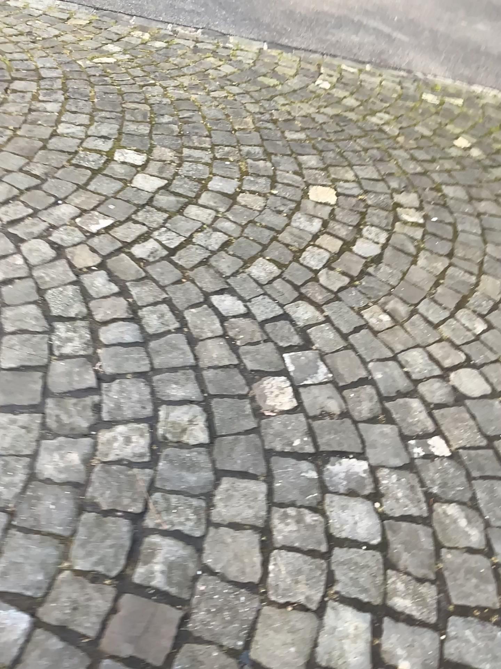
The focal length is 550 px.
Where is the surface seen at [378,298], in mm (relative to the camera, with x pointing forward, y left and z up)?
(1574, -366, 84)

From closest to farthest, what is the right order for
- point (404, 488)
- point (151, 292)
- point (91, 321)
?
1. point (404, 488)
2. point (91, 321)
3. point (151, 292)

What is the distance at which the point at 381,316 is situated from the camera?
4.98 feet

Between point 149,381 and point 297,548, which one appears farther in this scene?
point 149,381

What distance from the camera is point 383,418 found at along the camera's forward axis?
4.14 feet

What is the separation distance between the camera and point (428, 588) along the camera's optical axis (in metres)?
0.98

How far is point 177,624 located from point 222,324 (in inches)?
27.5

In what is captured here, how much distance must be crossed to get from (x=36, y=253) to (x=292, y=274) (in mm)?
687

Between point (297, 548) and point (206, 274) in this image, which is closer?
point (297, 548)

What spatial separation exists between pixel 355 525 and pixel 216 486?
270 mm

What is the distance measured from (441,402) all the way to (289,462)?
0.44 metres

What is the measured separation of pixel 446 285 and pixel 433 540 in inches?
33.7

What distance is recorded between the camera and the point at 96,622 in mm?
848

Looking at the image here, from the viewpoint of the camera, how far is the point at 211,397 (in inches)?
47.5

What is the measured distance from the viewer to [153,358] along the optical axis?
4.12ft

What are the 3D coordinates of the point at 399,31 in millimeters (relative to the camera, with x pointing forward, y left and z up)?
(3518, -951, 1879)

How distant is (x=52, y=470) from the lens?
1.02m

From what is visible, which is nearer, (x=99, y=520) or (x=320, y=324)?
(x=99, y=520)

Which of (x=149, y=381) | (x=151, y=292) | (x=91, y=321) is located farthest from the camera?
(x=151, y=292)

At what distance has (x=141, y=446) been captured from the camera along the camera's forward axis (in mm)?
1087

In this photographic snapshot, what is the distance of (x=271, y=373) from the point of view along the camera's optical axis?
1288 millimetres

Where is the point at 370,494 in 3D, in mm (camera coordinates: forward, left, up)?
(1105, -241, -332)

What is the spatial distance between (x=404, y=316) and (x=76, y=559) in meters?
1.04
